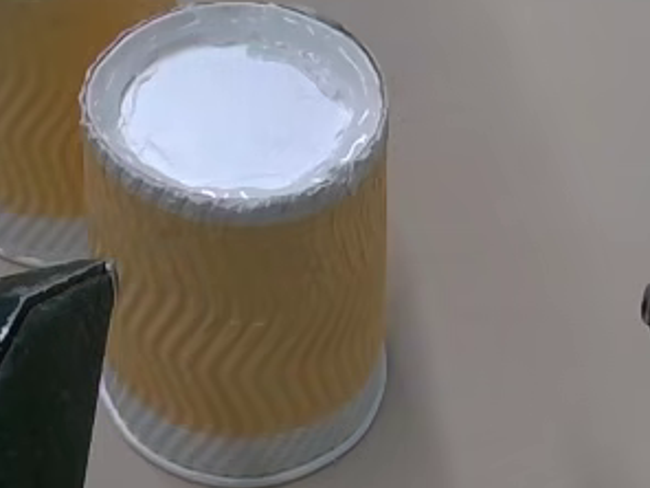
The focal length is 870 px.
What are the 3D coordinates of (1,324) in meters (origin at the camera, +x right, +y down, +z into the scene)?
(-0.027, 0.007, 0.073)

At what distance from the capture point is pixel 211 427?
17.6cm

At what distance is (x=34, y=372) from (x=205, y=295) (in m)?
0.078

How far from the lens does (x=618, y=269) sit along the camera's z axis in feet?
0.778

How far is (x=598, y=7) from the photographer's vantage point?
31.7 cm

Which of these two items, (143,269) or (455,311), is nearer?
(143,269)

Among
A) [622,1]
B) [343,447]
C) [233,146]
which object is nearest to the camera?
[233,146]

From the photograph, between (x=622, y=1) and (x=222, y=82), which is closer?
(x=222, y=82)

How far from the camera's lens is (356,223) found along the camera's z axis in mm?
154

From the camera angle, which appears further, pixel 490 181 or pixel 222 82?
pixel 490 181

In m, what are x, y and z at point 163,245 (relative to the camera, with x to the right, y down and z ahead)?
(-0.027, 0.000, 0.147)

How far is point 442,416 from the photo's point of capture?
0.205 meters

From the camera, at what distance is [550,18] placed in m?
0.310

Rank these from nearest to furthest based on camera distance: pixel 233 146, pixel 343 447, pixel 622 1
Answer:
pixel 233 146 < pixel 343 447 < pixel 622 1

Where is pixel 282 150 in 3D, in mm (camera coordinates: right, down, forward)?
(-7, -16, 147)

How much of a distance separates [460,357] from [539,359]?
2.0cm

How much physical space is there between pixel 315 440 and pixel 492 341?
2.26 inches

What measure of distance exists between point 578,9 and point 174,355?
0.725 feet

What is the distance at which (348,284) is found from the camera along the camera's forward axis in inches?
6.39

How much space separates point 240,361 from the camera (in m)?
0.163

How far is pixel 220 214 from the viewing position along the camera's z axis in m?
0.140

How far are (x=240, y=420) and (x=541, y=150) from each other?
139 mm
